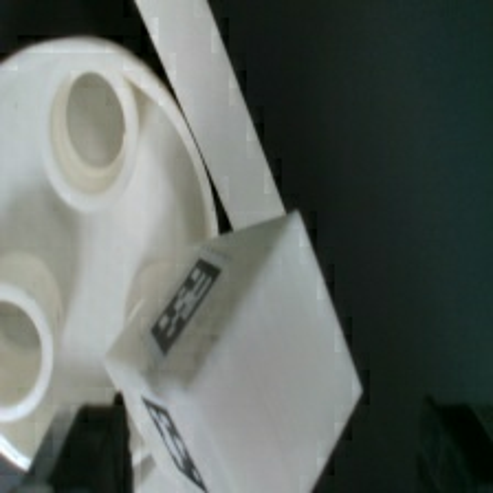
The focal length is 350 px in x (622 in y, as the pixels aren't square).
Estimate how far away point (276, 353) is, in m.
0.079
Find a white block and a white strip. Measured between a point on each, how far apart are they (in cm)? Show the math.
White block: pixel (254, 353), depth ≈ 7.7 cm
White strip: pixel (203, 100), depth ≈ 12.8 cm
Difference in the image plane ≈ 4.7 cm
Depth difference = 12.8 − 7.7 = 5.1 cm
Distance = √(difference in the image plane² + depth difference²) = √(4.7² + 5.1²) = 6.9 cm
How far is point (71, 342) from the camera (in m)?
0.155
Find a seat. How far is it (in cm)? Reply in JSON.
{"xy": [56, 210], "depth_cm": 14.4}
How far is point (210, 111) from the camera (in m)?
0.129
